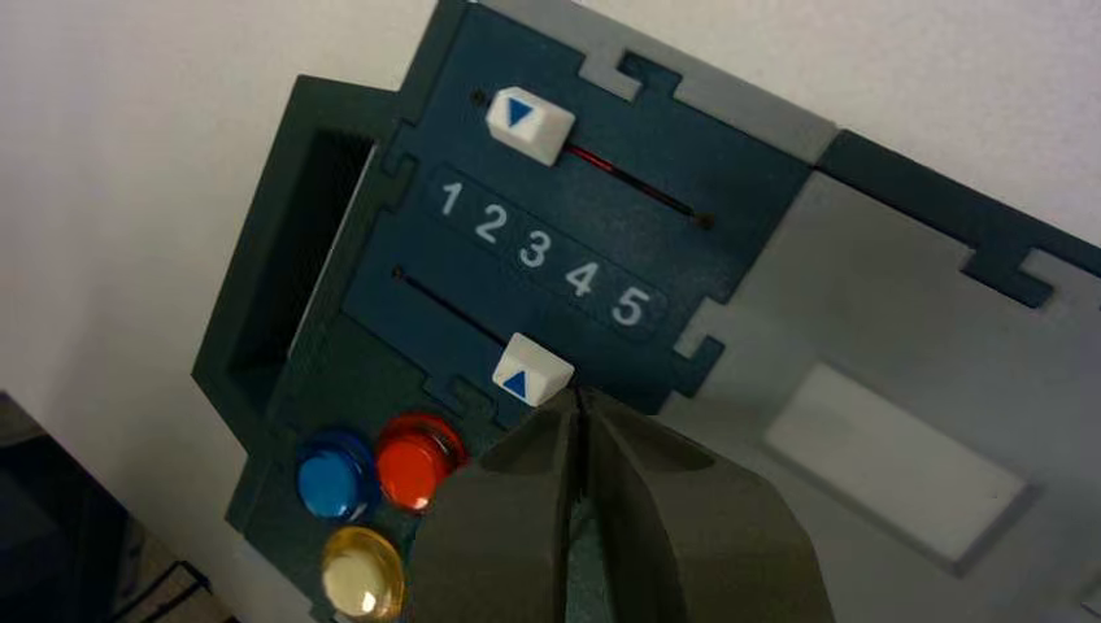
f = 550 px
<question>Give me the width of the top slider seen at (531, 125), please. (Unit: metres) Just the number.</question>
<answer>0.013</answer>
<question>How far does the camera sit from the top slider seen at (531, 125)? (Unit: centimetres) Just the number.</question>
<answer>13.0</answer>
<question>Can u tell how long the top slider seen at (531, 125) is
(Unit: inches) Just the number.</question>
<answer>0.8</answer>
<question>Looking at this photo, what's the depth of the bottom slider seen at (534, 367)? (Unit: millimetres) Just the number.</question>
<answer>143</answer>
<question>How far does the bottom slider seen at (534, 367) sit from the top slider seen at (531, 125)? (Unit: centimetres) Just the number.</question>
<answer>6.0</answer>
